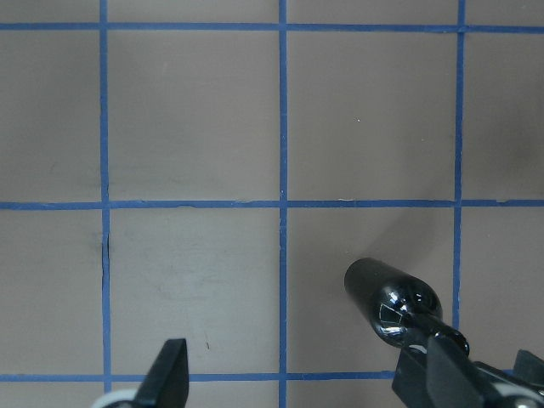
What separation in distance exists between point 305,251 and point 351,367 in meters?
0.174

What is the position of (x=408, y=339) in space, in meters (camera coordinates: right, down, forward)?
(0.119, 0.122, 0.352)

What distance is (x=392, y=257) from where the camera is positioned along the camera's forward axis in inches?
21.33

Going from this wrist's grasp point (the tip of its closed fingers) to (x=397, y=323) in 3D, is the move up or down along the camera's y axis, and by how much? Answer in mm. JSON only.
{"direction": "down", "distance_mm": 54}

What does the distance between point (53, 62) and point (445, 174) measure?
0.552m

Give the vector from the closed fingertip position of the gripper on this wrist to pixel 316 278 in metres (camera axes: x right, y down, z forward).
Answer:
(0.044, 0.045, 0.380)

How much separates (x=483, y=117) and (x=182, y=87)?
0.412 m

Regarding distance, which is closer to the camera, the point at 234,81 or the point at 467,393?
the point at 467,393

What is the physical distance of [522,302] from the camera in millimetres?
547

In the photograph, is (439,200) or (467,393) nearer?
(467,393)

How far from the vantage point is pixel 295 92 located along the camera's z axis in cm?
53.3

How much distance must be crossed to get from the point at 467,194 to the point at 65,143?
1.808 feet

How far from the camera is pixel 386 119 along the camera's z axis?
0.536m

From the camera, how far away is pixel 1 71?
523mm

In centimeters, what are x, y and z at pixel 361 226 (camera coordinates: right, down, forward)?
(11.8, 3.2, 54.0)

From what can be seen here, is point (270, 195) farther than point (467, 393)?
Yes

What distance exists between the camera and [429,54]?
21.04 inches

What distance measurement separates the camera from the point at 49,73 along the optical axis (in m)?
0.524

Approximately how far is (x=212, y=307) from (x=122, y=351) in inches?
5.40

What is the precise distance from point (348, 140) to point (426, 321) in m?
0.273

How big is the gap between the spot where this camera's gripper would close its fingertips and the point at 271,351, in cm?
40.8

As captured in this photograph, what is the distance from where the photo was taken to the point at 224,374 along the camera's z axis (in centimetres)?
54.1

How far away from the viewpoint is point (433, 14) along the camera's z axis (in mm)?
533

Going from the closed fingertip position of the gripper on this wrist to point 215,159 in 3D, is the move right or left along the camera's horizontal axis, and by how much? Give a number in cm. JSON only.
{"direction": "left", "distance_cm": 9.3}

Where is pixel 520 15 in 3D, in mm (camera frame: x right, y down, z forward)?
(336, -257, 535)
